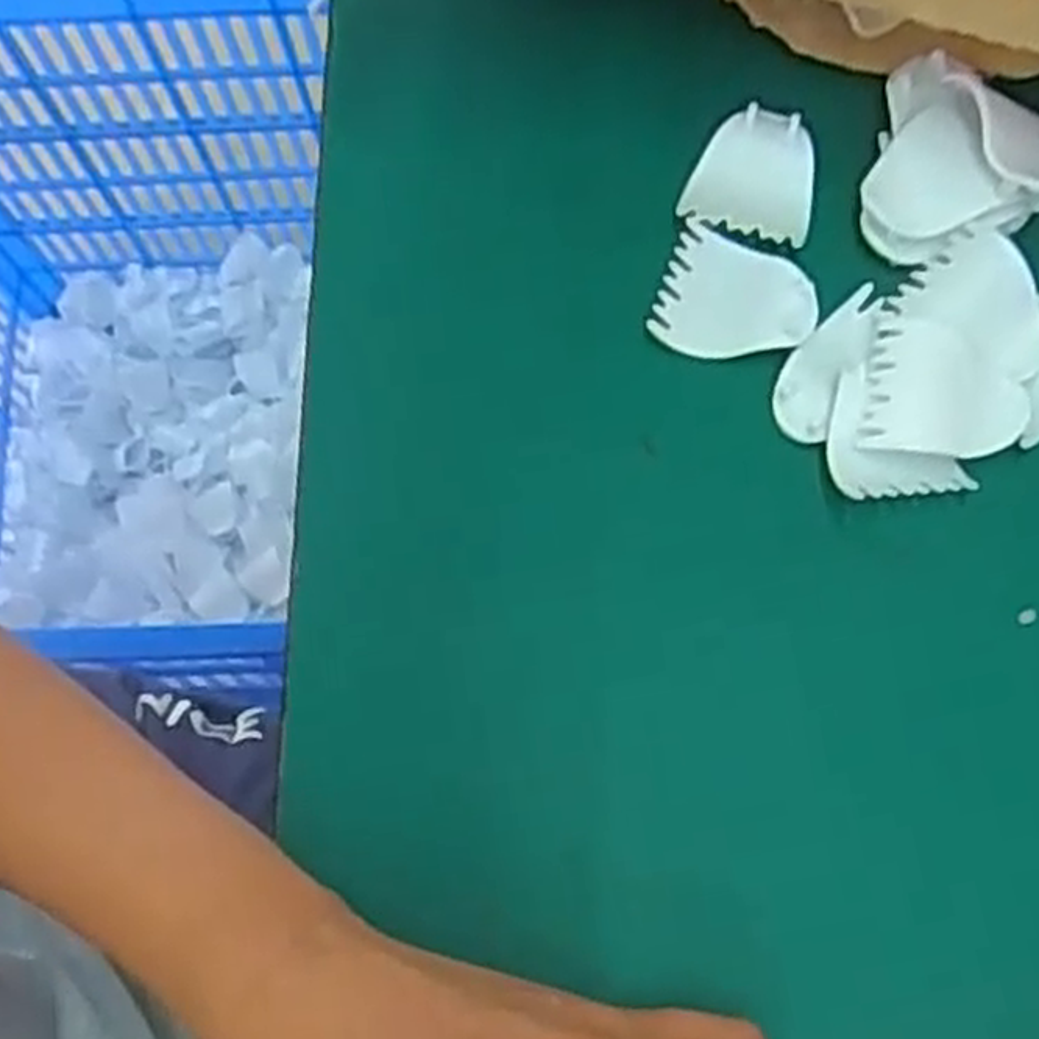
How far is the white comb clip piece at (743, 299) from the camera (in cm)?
36.1
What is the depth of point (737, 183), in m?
0.37
